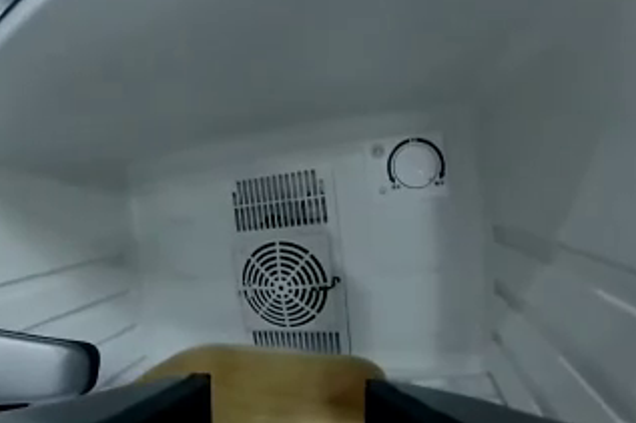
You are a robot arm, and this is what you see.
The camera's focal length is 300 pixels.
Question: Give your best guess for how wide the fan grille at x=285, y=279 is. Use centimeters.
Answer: 8.1cm

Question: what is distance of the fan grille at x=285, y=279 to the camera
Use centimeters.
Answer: 26.3cm

